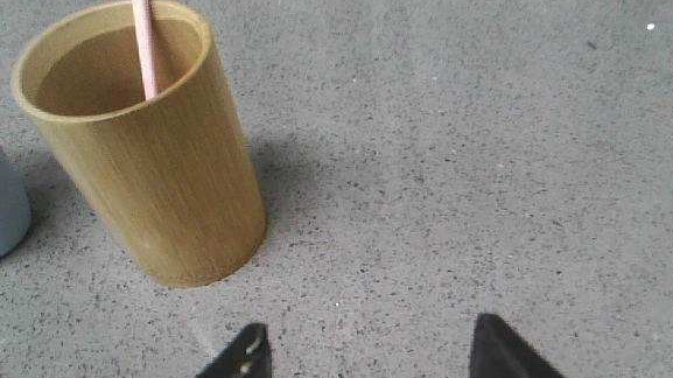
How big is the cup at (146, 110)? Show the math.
Physical size ≈ 14.6 cm
Opposite edges: (78, 12), (248, 258)
Size in pixels = √((248 − 78)² + (258 − 12)²) = 299 px
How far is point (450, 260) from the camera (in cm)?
32.3
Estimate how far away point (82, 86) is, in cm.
27.0
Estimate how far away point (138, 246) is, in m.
0.290
